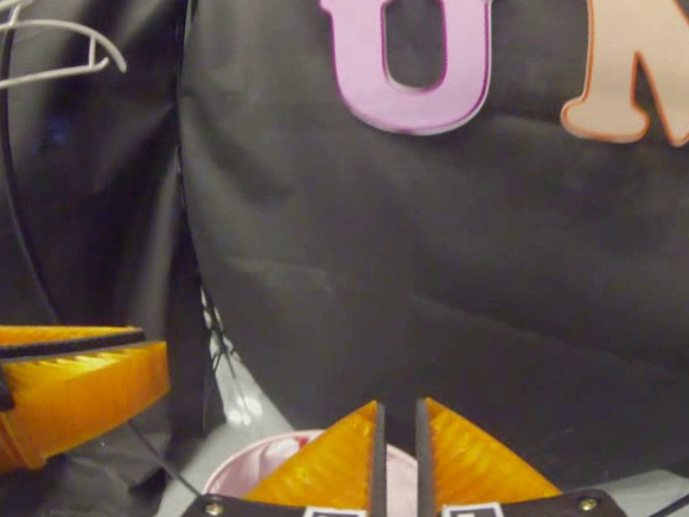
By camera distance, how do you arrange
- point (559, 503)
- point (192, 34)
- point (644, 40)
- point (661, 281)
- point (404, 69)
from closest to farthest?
point (559, 503) → point (644, 40) → point (661, 281) → point (404, 69) → point (192, 34)

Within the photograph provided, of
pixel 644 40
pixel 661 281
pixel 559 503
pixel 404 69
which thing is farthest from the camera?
pixel 404 69

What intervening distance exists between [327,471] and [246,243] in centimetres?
59.5

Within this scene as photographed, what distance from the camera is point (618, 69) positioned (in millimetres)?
291

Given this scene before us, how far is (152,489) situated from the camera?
643mm

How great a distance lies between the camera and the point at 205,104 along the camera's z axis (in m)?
0.617

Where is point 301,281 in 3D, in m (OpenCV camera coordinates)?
(-0.071, 0.043, 0.621)

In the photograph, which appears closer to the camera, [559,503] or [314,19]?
[559,503]

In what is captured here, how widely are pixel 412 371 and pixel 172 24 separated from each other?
2.800 feet

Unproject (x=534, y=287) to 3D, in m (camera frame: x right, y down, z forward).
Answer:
(0.251, 0.045, 0.457)

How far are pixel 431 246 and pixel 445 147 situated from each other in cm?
15.5

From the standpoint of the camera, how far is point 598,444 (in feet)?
1.634

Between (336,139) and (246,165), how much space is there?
0.576 ft

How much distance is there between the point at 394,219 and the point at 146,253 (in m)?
0.471

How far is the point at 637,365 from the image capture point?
0.406 m

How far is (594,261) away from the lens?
0.405m

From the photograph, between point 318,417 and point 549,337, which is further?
point 318,417

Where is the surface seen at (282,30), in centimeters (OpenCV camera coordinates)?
(-11.7, -42.6, 51.9)

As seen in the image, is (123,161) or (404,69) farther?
(123,161)

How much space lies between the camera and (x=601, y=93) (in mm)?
320

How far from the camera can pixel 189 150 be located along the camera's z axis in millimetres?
658

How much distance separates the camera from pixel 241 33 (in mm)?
545

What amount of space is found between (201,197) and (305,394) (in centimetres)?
47.8
